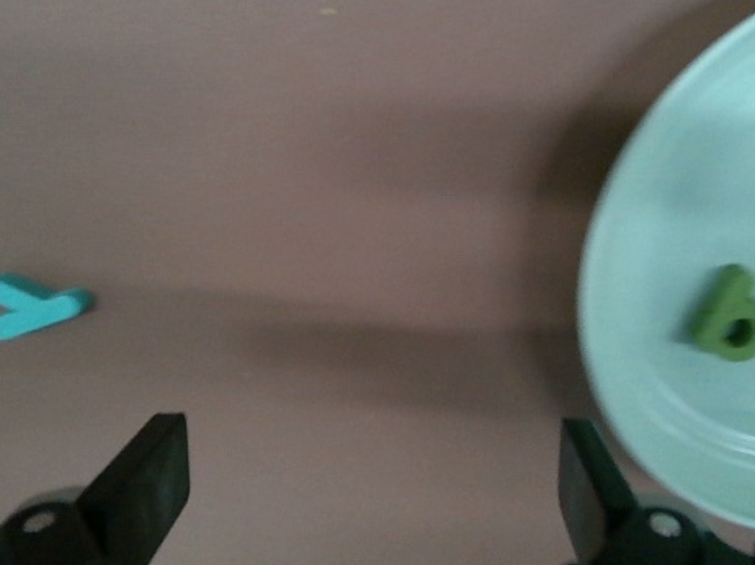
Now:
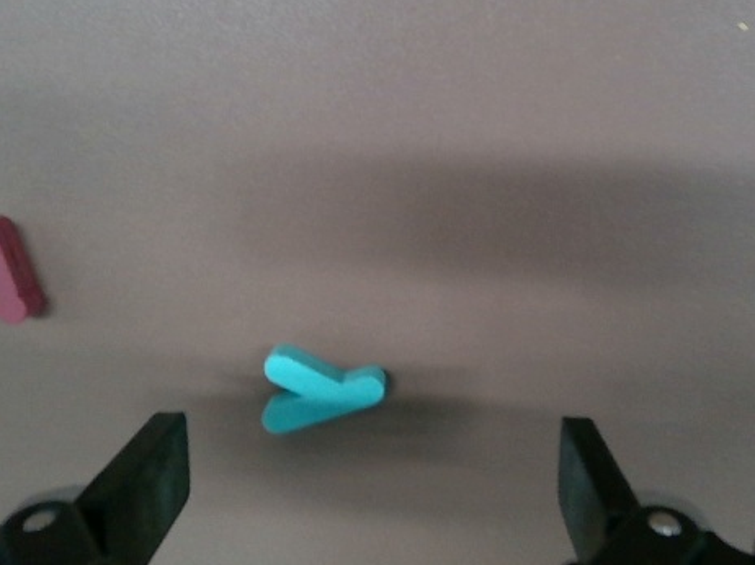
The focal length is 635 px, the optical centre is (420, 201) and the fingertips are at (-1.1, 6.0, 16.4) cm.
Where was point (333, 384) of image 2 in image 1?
[38, 302]
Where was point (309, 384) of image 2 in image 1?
[21, 302]
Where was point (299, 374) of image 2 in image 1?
[11, 294]
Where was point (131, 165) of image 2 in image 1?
out of view
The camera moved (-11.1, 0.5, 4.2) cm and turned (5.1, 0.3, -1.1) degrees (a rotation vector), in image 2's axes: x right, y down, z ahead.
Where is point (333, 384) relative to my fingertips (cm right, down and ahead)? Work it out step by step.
Match in image 1: (38, 302)
Lens distortion: small
Corrected for the turn = (38, 302) rotated by (-5.1, -0.3, 1.1) degrees = (24, 354)
Disparity in x = 24 - 333 = -309 px
Pixels from centre = 24 - 420 = -396 px
Depth = (focal length × move right - pixels from centre × move ahead) / disparity = (635 × (-11.1) - (-396) × 4.2) / (-309) = (-7048.5 - (-1663.2)) / (-309) = -5385.3 / (-309) = 17.4 cm
Right of the camera = (x - centre x) × depth / focal length = (333 - 420) × 17.4 / 635 = -2.4 cm
Down from the camera = (y - centre y) × depth / focal length = (384 - 201) × 17.4 / 635 = 5.0 cm
Offset = (right, down, depth) - fingertips = (-2.4, 5.0, 17.4) - (-1.1, 6.0, 16.4) = (-1.3, -1.0, 1.0) cm
Would closing now pinch that exact spot? maybe
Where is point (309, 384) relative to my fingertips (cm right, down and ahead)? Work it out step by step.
Match in image 1: (21, 302)
Lens distortion: small
Corrected for the turn = (21, 302) rotated by (-5.1, -0.3, 1.1) degrees = (7, 353)
Disparity in x = 7 - 309 = -302 px
Pixels from centre = 7 - 420 = -413 px
Depth = (focal length × move right - pixels from centre × move ahead) / disparity = (635 × (-11.1) - (-413) × 4.2) / (-302) = (-7048.5 - (-1734.6)) / (-302) = -5313.9 / (-302) = 17.6 cm
Right of the camera = (x - centre x) × depth / focal length = (309 - 420) × 17.6 / 635 = -3.1 cm
Down from the camera = (y - centre y) × depth / focal length = (384 - 201) × 17.6 / 635 = 5.1 cm
Offset = (right, down, depth) - fingertips = (-3.1, 5.1, 17.6) - (-1.1, 6.0, 16.4) = (-2.0, -0.9, 1.2) cm
Would closing now pinch that exact spot? maybe
